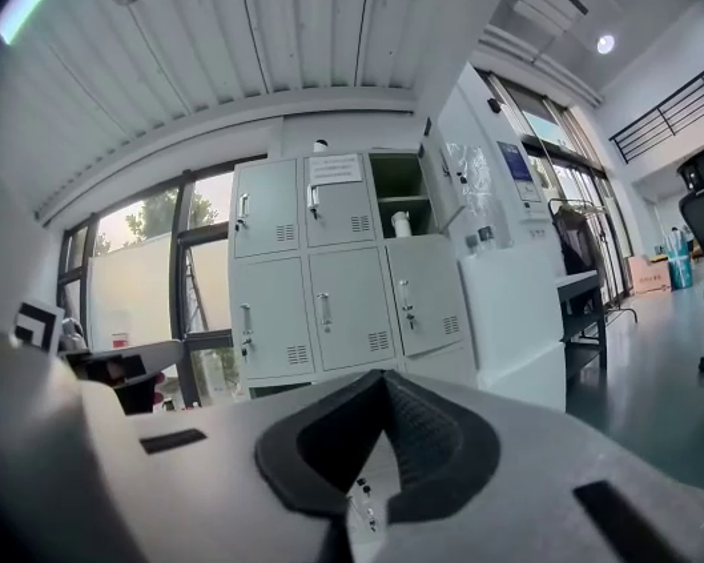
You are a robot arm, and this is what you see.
Which one's nearer, the spot at (483, 298) or the spot at (230, 360)?
The spot at (483, 298) sits closer.

I need to know: is the spot at (446, 312) over 54 cm from the camera?
Yes

is the spot at (306, 353) more distant from the lens than the spot at (470, 156)
No

Has the spot at (280, 370) got more than 31 cm of space between it and the camera?
Yes

Report the depth value at the spot at (515, 276). A rough figure will do.
That's 68 cm.

